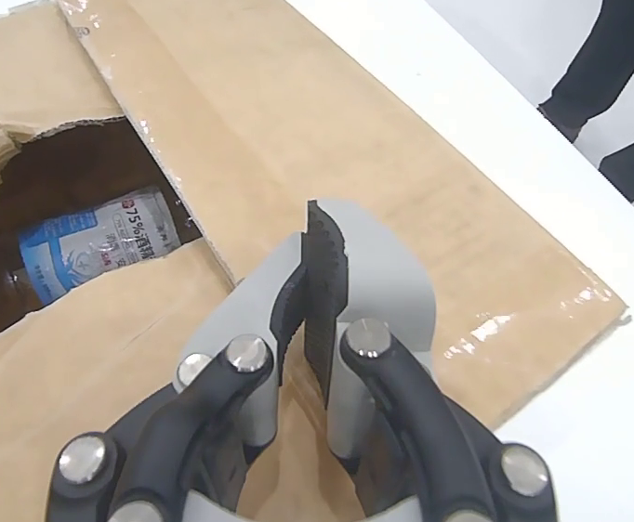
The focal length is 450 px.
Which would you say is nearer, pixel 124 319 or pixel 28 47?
pixel 124 319

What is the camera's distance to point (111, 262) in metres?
0.27

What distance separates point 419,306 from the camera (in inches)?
3.88

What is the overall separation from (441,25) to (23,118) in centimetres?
48.9

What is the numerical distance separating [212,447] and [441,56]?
1.697ft

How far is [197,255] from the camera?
0.525ft

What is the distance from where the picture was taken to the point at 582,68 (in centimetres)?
104.8

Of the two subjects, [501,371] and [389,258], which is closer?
[389,258]

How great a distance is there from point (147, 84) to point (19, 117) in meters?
0.06

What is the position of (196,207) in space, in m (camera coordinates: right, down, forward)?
(-0.045, -0.019, 0.160)

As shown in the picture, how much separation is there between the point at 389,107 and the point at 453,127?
26.0 cm

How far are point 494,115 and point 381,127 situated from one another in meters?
0.31

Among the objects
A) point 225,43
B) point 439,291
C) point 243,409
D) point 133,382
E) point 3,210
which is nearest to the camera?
point 243,409

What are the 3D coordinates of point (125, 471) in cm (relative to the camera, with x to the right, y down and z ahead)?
(-2.9, 3.2, 6.8)

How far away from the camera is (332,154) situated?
0.18 metres

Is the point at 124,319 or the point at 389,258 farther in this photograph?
the point at 124,319

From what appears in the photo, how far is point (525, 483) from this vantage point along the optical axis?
0.07 metres

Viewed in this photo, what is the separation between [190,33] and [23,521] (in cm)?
21.0

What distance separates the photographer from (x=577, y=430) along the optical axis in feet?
0.97

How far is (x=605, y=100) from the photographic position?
1087 millimetres

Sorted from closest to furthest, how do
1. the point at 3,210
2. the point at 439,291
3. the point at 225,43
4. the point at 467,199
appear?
1. the point at 439,291
2. the point at 467,199
3. the point at 225,43
4. the point at 3,210

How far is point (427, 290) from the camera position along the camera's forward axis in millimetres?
99

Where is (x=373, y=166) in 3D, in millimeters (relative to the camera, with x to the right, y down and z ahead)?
(21, -38, 181)
